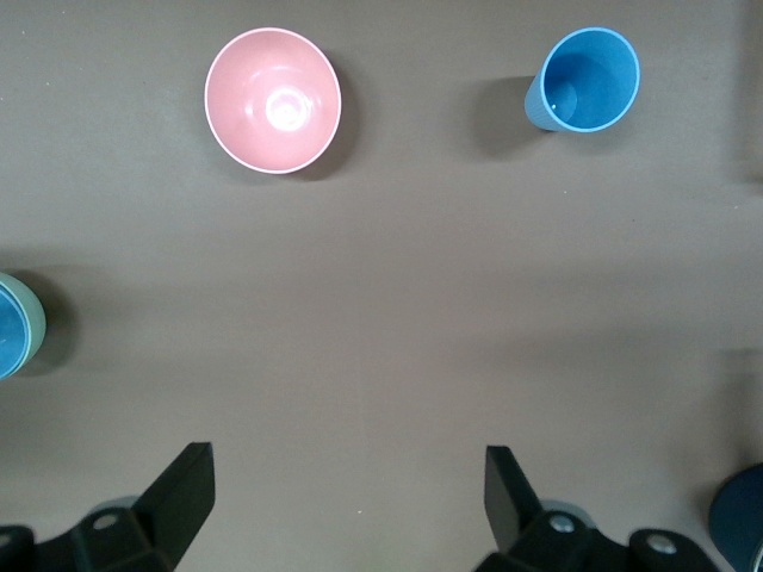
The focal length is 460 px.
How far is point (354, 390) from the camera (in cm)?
57.0
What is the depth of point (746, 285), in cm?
52.3
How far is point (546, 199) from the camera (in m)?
0.514
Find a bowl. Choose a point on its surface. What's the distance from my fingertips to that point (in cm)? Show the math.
Where the fingertips would meet: at (354, 455), depth ~ 16.4 cm
Bowl: at (271, 89), depth ~ 49.3 cm
Forward = object depth - fingertip depth = 49.3 - 16.4 = 32.9 cm
Right of the fingertips ~ -11.1 cm
Down from the fingertips ~ -27.3 cm
Straight-line distance = sqrt(forward**2 + right**2 + down**2) = sqrt(32.9**2 + (-11.1)**2 + (-27.3)**2) = 44.2 cm
